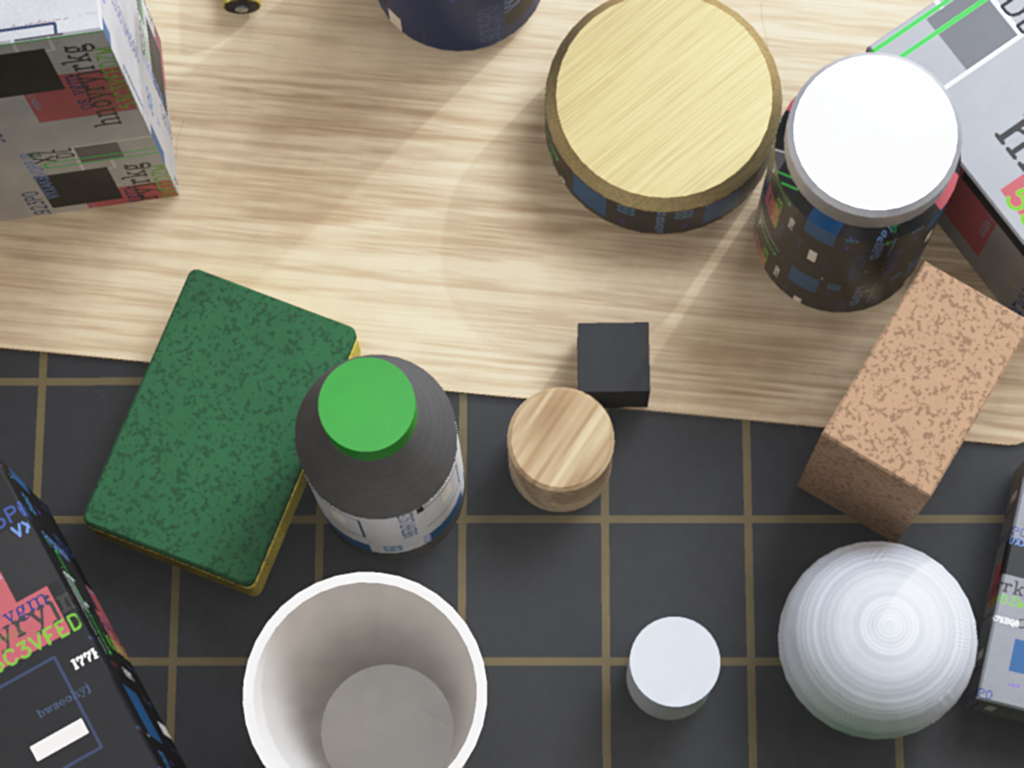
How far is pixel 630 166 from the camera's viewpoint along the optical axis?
2.916ft

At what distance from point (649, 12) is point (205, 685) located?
11.31 inches

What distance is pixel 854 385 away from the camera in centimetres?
81.8

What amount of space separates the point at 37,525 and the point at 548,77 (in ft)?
0.796

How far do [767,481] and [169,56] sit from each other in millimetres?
273

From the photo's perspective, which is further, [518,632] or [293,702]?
[518,632]

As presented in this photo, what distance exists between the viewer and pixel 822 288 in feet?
2.886

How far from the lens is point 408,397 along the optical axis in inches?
30.50

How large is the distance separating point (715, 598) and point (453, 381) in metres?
0.122

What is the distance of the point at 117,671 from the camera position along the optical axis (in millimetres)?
820

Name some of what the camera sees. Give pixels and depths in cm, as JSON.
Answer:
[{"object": "ball", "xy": [877, 640], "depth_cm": 81.8}, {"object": "can", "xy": [662, 112], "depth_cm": 89.4}]

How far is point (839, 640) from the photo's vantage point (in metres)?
0.822

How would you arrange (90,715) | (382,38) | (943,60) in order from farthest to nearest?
(382,38), (943,60), (90,715)

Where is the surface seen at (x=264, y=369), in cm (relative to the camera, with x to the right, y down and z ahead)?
(-8.7, -0.5, 88.1)

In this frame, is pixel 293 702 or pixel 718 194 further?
pixel 718 194

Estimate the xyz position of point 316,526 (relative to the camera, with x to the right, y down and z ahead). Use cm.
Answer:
(-7.0, 5.1, 89.7)

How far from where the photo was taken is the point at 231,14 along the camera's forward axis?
0.943 m

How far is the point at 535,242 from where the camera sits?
91.9 centimetres
